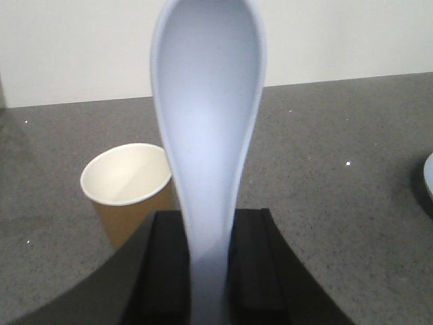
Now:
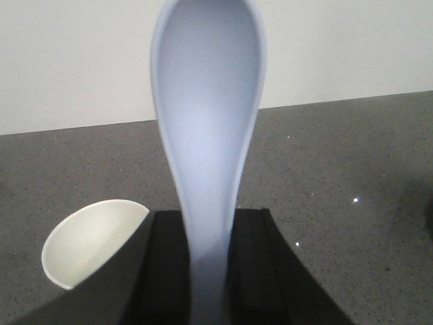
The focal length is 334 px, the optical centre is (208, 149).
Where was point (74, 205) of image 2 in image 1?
hidden
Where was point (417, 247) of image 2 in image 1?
[399, 201]
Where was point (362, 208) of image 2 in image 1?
[353, 170]
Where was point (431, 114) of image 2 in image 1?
[426, 92]
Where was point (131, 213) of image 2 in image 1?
[153, 156]
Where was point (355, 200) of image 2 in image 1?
[348, 163]
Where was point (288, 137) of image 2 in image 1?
[290, 111]
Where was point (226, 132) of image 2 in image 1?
moved
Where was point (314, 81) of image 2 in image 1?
[317, 61]
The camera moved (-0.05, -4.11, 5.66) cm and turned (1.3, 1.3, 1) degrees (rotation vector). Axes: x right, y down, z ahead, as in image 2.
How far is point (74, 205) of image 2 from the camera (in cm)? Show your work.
Match in image 1: hidden, so can't triangulate
Depth: about 48.6 cm
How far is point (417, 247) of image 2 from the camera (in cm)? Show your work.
Match in image 1: (399, 201)
Lens distortion: small
With the camera's turn undone = (399, 201) rotated by (-1.3, -1.3, -1) degrees = (391, 205)
Disparity in y = 205 - 247 = -42 px
Pixels from centre = 205 - 149 = 56 px
Depth = (focal length * move down - pixels from centre * move ahead) / disparity = (334 * (-4.11) - 56 * 5.66) / (-42) = (-1372.74 - 316.96) / (-42) = -1689.7 / (-42) = 40.2 cm
